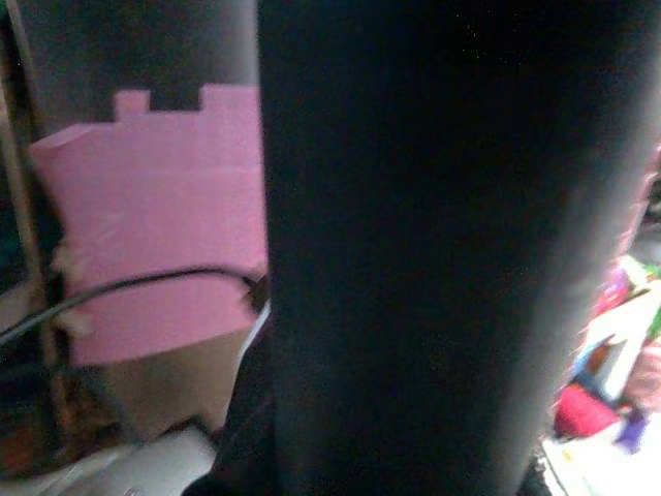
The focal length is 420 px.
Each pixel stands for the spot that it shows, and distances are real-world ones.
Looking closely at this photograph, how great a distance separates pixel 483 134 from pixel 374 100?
0.047ft

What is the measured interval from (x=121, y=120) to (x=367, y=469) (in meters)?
0.562

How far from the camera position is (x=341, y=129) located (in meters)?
0.054

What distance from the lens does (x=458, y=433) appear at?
6.3 cm

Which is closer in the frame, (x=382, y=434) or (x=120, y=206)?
(x=382, y=434)

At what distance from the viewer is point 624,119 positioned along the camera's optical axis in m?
0.051

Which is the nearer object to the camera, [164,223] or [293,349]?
[293,349]

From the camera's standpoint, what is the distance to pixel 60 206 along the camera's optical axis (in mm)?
530

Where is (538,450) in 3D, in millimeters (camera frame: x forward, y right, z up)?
(70, 35, -35)

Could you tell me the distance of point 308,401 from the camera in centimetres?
6.5

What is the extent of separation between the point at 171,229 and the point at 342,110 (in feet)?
1.932

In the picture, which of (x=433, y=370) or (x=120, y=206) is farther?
(x=120, y=206)

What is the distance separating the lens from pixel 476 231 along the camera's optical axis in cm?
5.7

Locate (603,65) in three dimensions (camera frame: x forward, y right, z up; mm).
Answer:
(49, 32, 21)

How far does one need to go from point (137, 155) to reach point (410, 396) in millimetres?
565

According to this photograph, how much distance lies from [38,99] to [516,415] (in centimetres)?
58.8

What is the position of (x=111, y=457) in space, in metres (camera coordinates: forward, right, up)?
(0.177, -0.092, -0.090)

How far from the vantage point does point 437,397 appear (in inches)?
2.42

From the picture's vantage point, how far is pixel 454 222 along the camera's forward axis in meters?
0.057

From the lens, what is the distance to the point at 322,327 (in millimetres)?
61

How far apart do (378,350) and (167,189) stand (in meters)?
0.572
